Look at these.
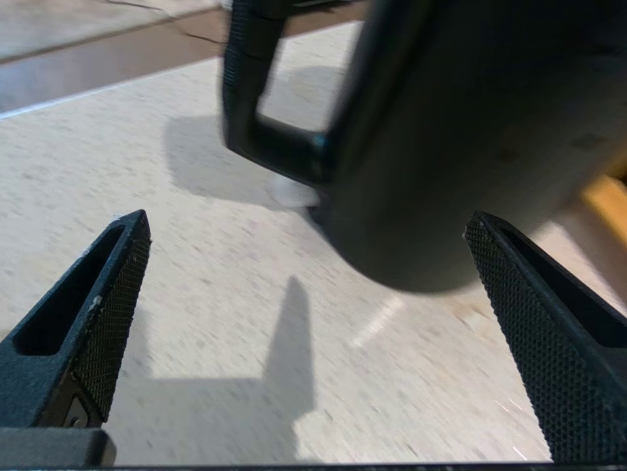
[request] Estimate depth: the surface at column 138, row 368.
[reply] It's roughly 21.3 cm from the lens.
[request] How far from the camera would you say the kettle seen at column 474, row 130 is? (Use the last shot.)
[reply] The kettle seen at column 474, row 130 sits about 15.4 cm away.
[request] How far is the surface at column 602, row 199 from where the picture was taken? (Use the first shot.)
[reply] The camera is 27.7 cm from the surface at column 602, row 199.
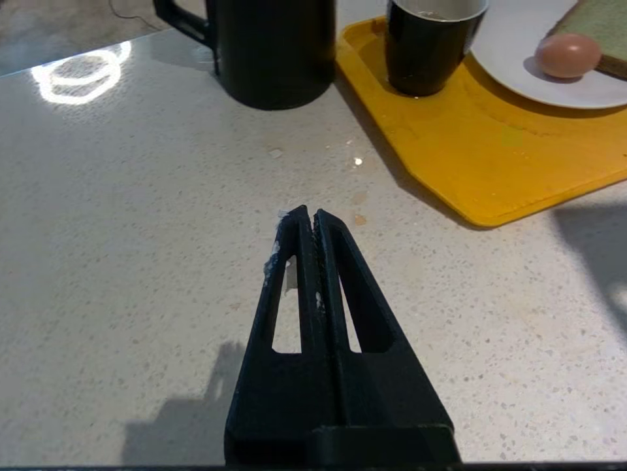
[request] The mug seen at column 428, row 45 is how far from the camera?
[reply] Roughly 41.2 cm from the viewpoint.
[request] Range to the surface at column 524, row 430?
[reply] It's about 31.1 cm away.
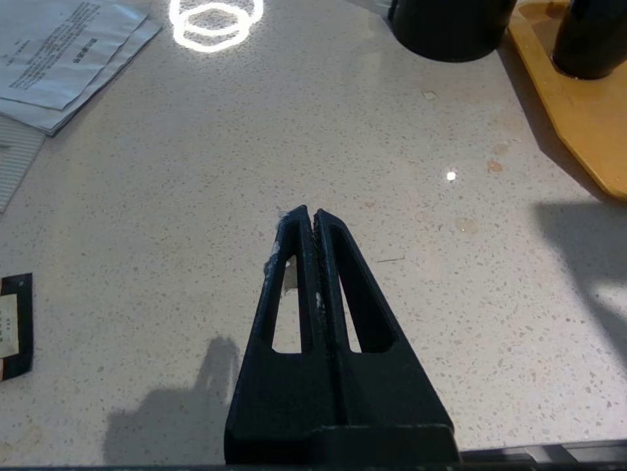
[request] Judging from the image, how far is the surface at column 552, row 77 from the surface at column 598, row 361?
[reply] 28.9 cm or so.
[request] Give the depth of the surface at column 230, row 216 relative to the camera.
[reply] Estimated at 38.9 cm.
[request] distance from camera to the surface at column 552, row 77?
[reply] Roughly 46.7 cm.
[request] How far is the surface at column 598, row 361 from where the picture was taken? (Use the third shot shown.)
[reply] I'd estimate 34.6 cm.
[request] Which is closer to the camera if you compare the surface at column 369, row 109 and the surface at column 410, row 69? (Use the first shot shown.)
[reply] The surface at column 410, row 69.
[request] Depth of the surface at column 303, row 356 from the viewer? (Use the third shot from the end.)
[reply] It's about 23.2 cm away.
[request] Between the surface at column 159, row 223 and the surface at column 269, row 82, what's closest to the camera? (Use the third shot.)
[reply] The surface at column 159, row 223, by the look of it.
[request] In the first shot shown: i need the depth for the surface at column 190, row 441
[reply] It's about 20.2 cm away.
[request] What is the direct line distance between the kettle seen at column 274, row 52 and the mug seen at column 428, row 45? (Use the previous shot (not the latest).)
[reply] Roughly 14.5 cm.
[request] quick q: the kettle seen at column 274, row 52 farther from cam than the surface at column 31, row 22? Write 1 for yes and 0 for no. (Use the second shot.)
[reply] 0
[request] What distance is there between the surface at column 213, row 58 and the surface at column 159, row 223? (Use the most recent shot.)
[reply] It comes to 23.7 cm.
